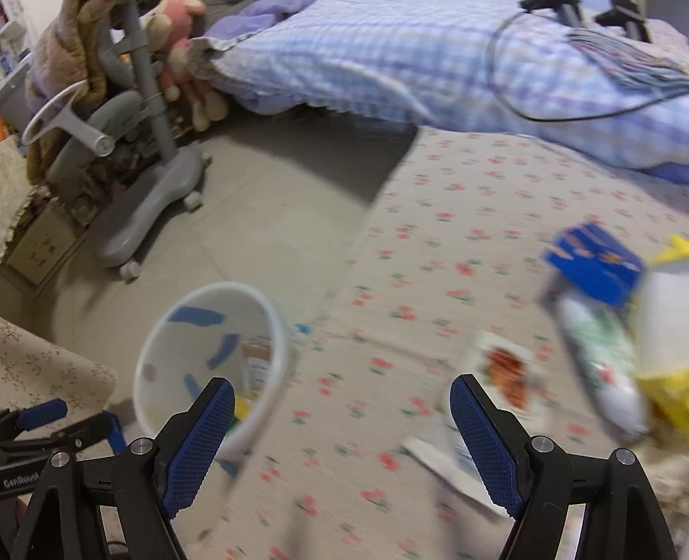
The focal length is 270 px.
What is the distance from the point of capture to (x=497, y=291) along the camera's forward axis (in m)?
0.211

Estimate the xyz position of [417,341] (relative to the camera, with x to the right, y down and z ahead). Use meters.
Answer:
(0.052, 0.038, 0.208)

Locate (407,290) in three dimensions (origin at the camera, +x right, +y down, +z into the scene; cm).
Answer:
(4.9, 0.2, 23.7)

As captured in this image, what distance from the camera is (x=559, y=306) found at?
188 mm

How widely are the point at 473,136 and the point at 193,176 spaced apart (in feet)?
3.309

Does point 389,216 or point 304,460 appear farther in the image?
point 389,216

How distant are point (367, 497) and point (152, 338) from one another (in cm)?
28.1

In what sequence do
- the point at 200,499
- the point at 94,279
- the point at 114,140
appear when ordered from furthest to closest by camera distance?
1. the point at 94,279
2. the point at 114,140
3. the point at 200,499

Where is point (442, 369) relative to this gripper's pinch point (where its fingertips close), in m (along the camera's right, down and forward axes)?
(0.064, 0.019, 0.062)

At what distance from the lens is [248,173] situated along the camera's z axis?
1.040m

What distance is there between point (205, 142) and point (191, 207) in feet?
2.205

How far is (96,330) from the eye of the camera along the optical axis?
801 millimetres

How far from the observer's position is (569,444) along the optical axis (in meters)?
0.135

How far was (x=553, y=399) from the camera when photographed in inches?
6.10

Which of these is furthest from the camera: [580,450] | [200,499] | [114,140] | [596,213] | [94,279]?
[94,279]

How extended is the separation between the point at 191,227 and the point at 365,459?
99.9 cm

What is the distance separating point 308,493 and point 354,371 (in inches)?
3.71

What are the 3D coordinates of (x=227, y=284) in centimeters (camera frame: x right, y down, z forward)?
(-12.6, -0.4, 30.6)

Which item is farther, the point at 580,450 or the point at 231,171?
the point at 231,171

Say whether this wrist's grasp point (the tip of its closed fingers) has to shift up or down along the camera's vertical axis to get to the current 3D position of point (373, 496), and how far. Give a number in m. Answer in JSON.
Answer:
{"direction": "down", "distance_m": 0.094}

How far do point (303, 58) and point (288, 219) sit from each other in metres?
0.455

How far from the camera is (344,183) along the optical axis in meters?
0.848

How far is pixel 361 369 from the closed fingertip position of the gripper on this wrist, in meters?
0.085

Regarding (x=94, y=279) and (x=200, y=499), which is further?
(x=94, y=279)

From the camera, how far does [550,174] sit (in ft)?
0.855

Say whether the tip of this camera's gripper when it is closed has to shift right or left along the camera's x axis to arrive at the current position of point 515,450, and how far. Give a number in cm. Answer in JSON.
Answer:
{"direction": "right", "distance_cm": 4.4}

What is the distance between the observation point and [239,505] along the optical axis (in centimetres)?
17.3
